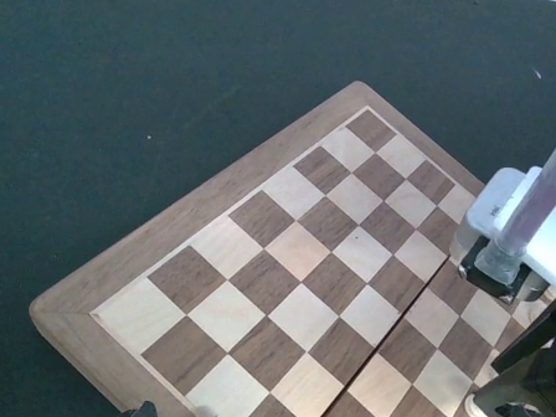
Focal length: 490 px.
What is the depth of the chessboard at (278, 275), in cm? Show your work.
Real size ≈ 14.8 cm
Endpoints: (192, 193), (374, 367)
Apparent size = √((374 − 192)² + (367 − 193)²) = 252 px
Distance from the camera = focal length × real size ÷ apparent size = 490 × 14.8 ÷ 252 = 28.8 cm
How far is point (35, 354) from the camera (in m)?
0.245
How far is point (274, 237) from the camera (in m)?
0.295
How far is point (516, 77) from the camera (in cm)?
51.7
